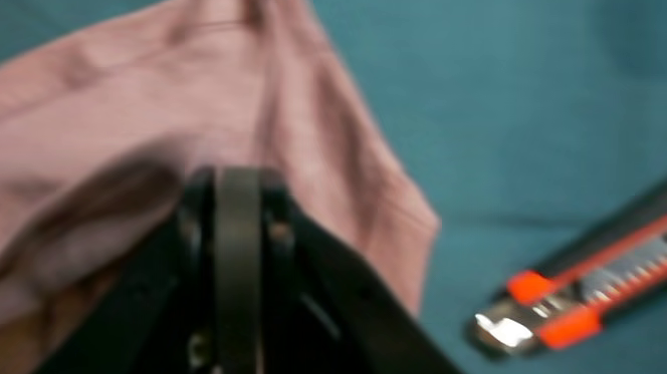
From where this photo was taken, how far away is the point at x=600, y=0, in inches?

Maybe 10.0in.

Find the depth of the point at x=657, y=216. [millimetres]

I'd estimate 221mm.

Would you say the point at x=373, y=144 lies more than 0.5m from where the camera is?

No

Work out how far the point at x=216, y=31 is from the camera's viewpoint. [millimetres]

Roughly 240mm.

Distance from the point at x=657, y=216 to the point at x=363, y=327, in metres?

About 0.185m, straight-line.

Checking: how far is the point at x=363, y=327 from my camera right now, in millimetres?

It's roughly 75mm from the lens.

